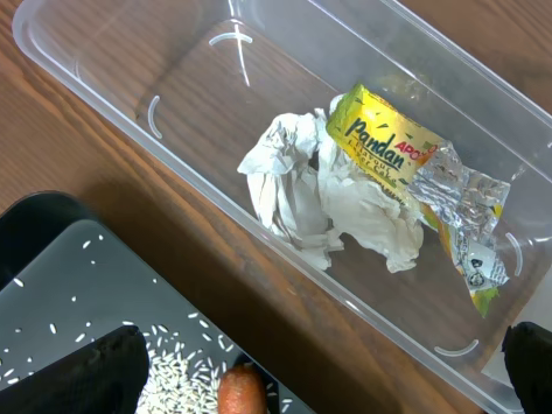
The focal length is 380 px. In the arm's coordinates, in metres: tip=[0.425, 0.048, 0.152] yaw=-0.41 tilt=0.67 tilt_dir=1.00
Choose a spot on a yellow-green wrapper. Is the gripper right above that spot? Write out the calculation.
Yellow-green wrapper: pixel (397, 146)
Where the gripper would land: (289, 309)
Error right in the image: about 0.063 m
Error up in the image: about 0.103 m
Image right, in the arm's axes = (cos(yaw), sin(yaw)) = (cos(-0.41), sin(-0.41)) = (0.917, -0.399)
Image up, in the arm's axes = (-sin(yaw), cos(yaw)) = (0.399, 0.917)
Move = error right * image right + error up * image up = 0.063 * (0.917, -0.399) + 0.103 * (0.399, 0.917) = (0.099, 0.069) m
New position = tip + move = (0.425, 0.048) + (0.099, 0.069) = (0.524, 0.117) m
Distance to move = sqrt(0.099^2 + 0.069^2) = 0.121 m
Lined up (within 0.02 m)? 0.121 >= 0.02, so no
